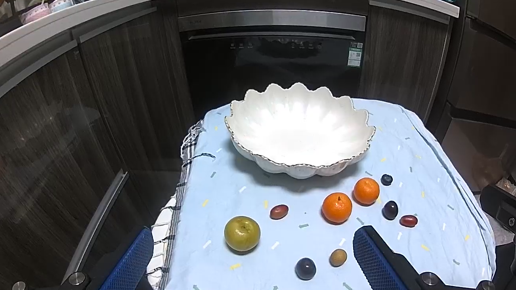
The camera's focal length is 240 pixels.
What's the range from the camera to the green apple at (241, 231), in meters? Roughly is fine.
0.30m.

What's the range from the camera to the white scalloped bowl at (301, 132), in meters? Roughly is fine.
0.51m.

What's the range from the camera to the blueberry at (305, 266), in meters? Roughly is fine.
0.27m.

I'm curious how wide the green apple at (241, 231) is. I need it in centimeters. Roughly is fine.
5cm.

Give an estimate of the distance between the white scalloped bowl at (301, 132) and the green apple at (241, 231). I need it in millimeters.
282mm.

